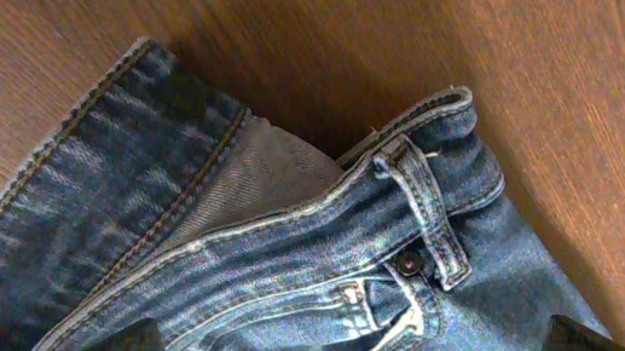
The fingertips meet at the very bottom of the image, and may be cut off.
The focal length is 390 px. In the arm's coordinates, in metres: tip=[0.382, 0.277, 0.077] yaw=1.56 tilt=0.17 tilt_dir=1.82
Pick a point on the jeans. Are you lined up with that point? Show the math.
Jeans: at (351, 285)
Spot straight below the gripper: (334, 251)
Offset right in the picture ~ 0.006 m
Offset up in the picture ~ -0.016 m
Picture right, in the arm's axes = (cos(yaw), sin(yaw)) = (cos(1.56), sin(1.56)) = (0.011, 1.000)
Picture up, in the arm's axes = (-sin(yaw), cos(yaw)) = (-1.000, 0.011)
Move = offset right * picture right + offset up * picture up = 0.006 * (0.011, 1.000) + (-0.016) * (-1.000, 0.011) = (0.016, 0.006) m
Goal = tip + move = (0.382, 0.277) + (0.016, 0.006) = (0.398, 0.283) m
Length of the move = sqrt(0.016**2 + 0.006**2) = 0.017 m
Lined up (within 0.02 m)? 0.017 < 0.02, so yes
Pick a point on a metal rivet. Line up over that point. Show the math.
Metal rivet: at (410, 259)
Spot straight below the gripper: (334, 251)
Offset right in the picture ~ 0.027 m
Offset up in the picture ~ -0.006 m
Picture right, in the arm's axes = (cos(yaw), sin(yaw)) = (cos(1.56), sin(1.56)) = (0.011, 1.000)
Picture up, in the arm's axes = (-sin(yaw), cos(yaw)) = (-1.000, 0.011)
Move = offset right * picture right + offset up * picture up = 0.027 * (0.011, 1.000) + (-0.006) * (-1.000, 0.011) = (0.006, 0.027) m
Goal = tip + move = (0.382, 0.277) + (0.006, 0.027) = (0.388, 0.304) m
Length of the move = sqrt(0.006**2 + 0.027**2) = 0.028 m
Lined up before the move (within 0.02 m)? 0.028 >= 0.02, so no
